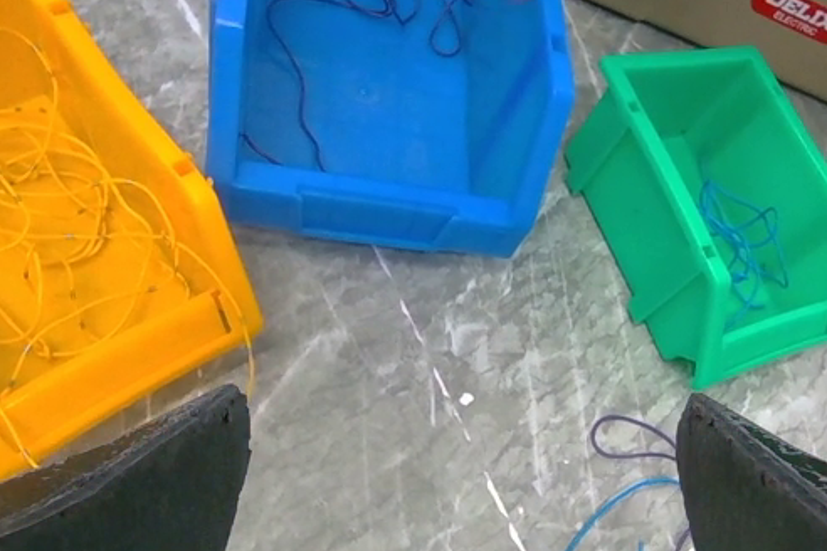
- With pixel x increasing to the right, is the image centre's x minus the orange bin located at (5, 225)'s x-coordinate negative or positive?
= positive
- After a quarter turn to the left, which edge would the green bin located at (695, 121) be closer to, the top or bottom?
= top
